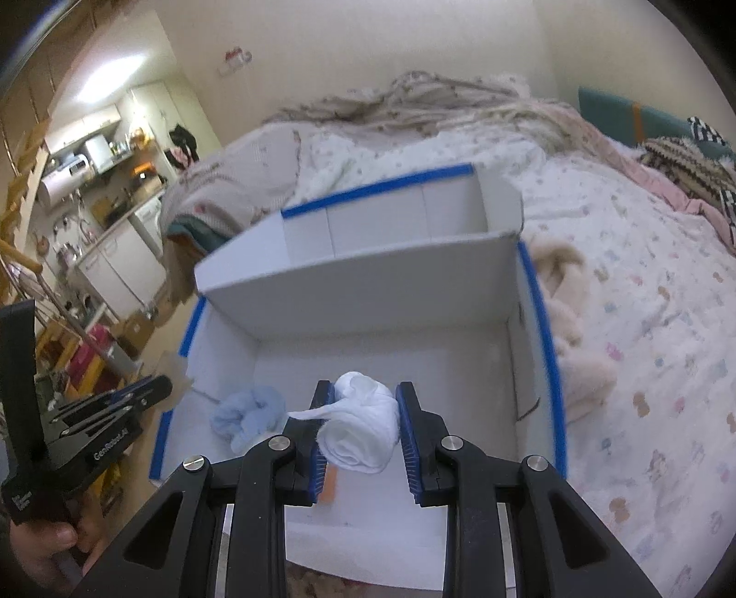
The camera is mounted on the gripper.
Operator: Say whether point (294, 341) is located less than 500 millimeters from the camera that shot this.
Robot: yes
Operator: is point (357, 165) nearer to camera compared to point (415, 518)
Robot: no
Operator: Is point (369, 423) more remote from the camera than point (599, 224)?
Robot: no
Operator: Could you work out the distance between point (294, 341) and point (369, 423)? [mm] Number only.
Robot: 289
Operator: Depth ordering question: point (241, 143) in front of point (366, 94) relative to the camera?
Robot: yes
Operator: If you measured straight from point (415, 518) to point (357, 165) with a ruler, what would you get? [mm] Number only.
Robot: 985
